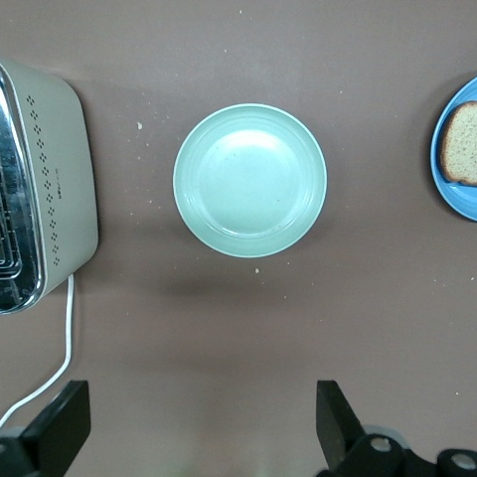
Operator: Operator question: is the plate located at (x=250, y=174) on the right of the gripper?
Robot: Yes
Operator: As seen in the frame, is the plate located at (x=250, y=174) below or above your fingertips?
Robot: Above
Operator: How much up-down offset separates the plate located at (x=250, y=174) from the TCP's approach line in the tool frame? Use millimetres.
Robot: Up 122mm
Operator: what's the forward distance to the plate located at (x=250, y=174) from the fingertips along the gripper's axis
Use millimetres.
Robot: Approx. 362mm
